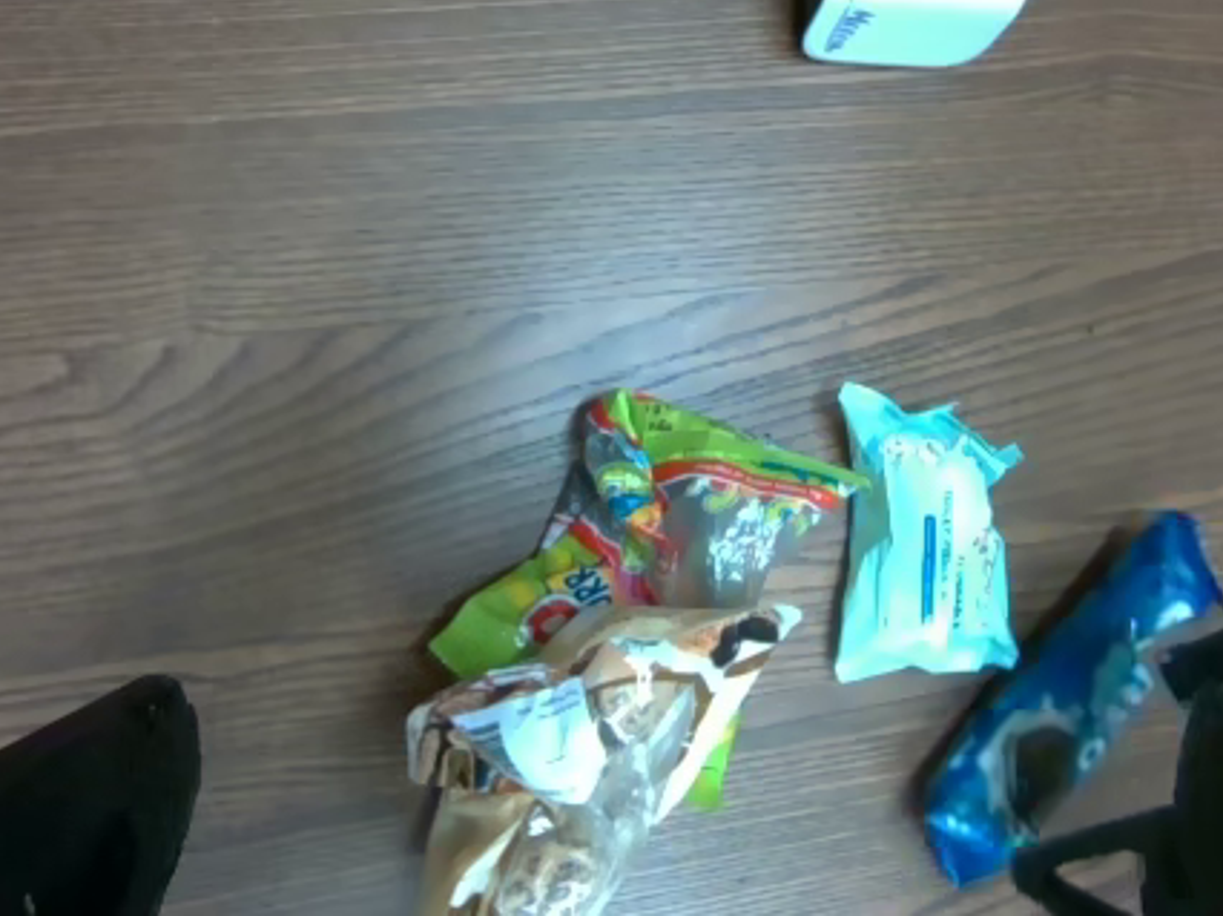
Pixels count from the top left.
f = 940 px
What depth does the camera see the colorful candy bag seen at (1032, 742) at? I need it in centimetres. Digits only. 40.8
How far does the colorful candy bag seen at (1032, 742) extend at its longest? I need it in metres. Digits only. 0.187
